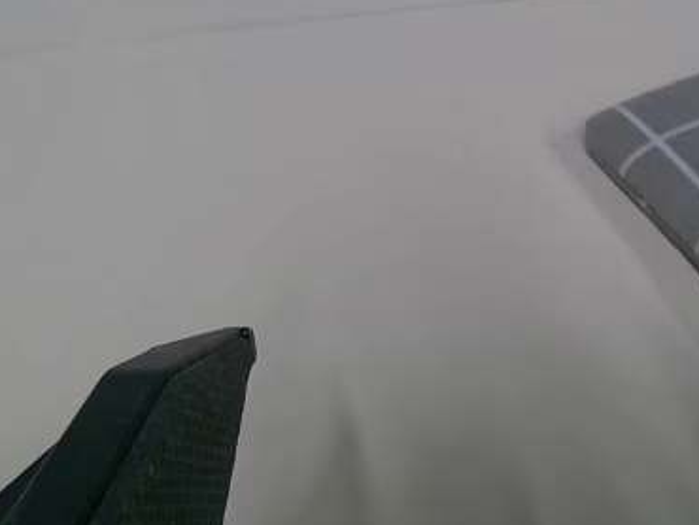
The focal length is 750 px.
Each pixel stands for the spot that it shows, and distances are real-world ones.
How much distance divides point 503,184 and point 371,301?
5.5 centimetres

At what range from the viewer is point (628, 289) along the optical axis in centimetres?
16.0

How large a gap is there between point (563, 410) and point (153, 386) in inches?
3.49

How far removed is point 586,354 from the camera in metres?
0.15

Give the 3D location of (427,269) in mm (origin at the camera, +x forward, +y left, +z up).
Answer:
(175, -18, -2)

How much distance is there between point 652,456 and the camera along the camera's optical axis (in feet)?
0.42

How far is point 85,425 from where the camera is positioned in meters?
0.07

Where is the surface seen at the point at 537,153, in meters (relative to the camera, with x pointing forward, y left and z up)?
(0.204, -0.052, 0.030)

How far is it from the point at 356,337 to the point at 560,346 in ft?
0.14

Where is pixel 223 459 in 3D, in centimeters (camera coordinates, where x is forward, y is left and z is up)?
(9.5, 1.6, -2.5)

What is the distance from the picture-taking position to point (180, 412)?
0.260ft

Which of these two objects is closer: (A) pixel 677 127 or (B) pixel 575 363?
(B) pixel 575 363

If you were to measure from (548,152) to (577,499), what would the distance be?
0.11 meters

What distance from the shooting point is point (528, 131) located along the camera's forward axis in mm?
214

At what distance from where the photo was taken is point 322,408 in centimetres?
14.8

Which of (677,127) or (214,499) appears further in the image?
(677,127)

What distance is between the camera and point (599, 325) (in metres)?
0.15

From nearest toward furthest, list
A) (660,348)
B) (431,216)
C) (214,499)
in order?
(214,499) < (660,348) < (431,216)

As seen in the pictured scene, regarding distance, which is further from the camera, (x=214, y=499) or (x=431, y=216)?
(x=431, y=216)

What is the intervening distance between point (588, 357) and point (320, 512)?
6.2cm

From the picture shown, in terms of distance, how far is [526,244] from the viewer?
17.7 cm

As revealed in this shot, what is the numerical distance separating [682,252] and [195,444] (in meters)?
0.13

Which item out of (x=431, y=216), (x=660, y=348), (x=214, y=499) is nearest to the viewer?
(x=214, y=499)
